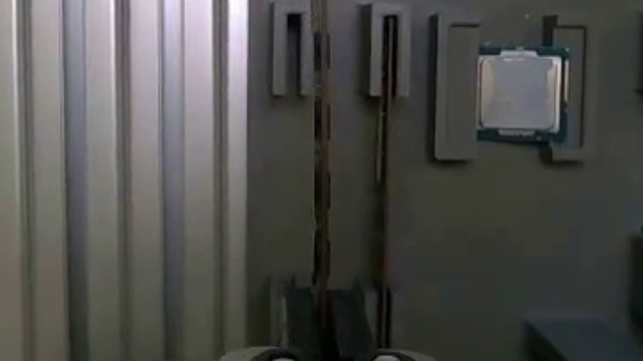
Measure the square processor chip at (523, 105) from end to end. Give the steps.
True size ≈ 3.6 cm
Opposite edges: (523, 48), (523, 141)
Size in the image = 141 - 48 = 93 px
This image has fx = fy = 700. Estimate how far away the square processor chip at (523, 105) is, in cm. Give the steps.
Depth = focal length * true size / size in the image = 700 * 3.6 / 93 = 27.1 cm
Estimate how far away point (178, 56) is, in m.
0.285
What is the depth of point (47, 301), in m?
0.289
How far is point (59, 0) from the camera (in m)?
0.282
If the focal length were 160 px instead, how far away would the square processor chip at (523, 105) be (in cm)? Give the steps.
Depth = focal length * true size / size in the image = 160 * 3.6 / 93 = 6.2 cm
